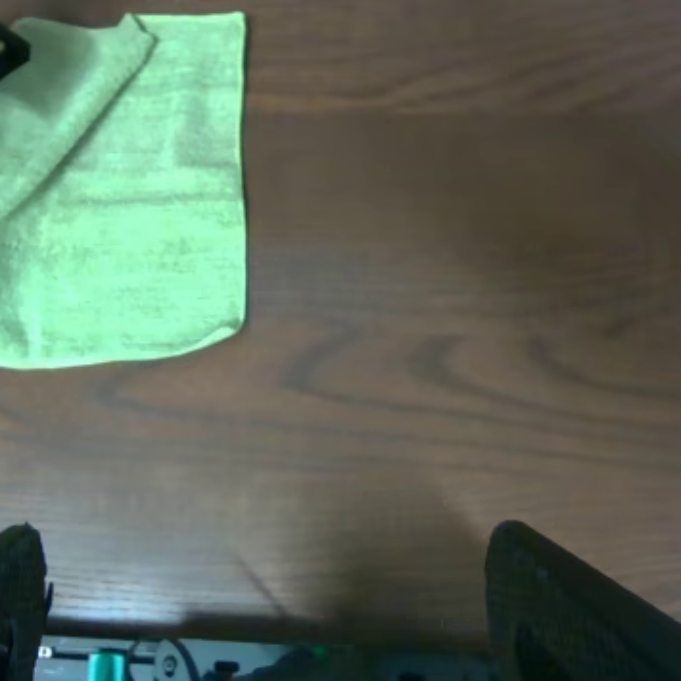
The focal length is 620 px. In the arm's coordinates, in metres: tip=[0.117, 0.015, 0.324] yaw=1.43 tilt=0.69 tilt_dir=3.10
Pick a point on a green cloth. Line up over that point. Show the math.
Green cloth: pixel (68, 261)
Going straight down, the gripper lands at: (300, 523)
Error right in the image ≈ -0.176 m
Error up in the image ≈ 0.190 m
Image right, in the arm's axes = (cos(yaw), sin(yaw)) = (cos(1.43), sin(1.43)) = (0.140, 0.990)
Image up, in the arm's axes = (-sin(yaw), cos(yaw)) = (-0.990, 0.140)
Move = error right × image right + error up × image up = -0.176 × (0.140, 0.990) + 0.190 × (-0.990, 0.140) = (-0.213, -0.148) m
Goal = tip + move = (0.117, 0.015) + (-0.213, -0.148) = (-0.096, -0.133) m
Length of the move = √((-0.213)² + (-0.148)²) = 0.259 m
Lined up before moving (within 0.02 m)? 0.259 ≥ 0.02, so no
